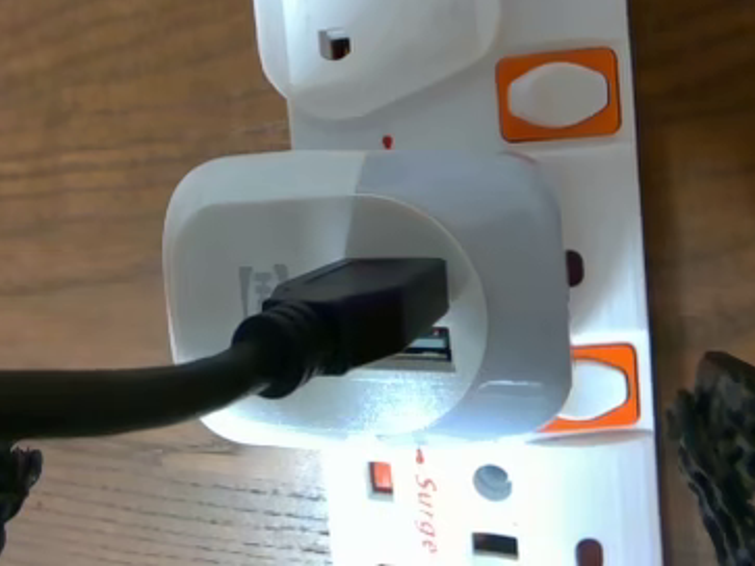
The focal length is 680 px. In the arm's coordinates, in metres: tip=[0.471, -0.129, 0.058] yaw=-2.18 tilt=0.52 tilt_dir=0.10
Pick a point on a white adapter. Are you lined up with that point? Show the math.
White adapter: pixel (275, 213)
Where the gripper would land: (341, 414)
Offset right in the picture: about -0.010 m
Offset up in the picture: about 0.031 m
Picture right, in the arm's axes = (cos(yaw), sin(yaw)) = (cos(-2.18), sin(-2.18)) = (-0.572, -0.820)
Picture up, in the arm's axes = (-sin(yaw), cos(yaw)) = (0.820, -0.572)
Move = offset right * picture right + offset up * picture up = -0.010 * (-0.572, -0.820) + 0.031 * (0.820, -0.572) = (0.031, -0.010) m
New position = tip + move = (0.471, -0.129) + (0.031, -0.010) = (0.502, -0.139) m
Distance to move = sqrt(0.031^2 + (-0.010)^2) = 0.033 m
Lined up (within 0.02 m)? 0.033 >= 0.02, so no
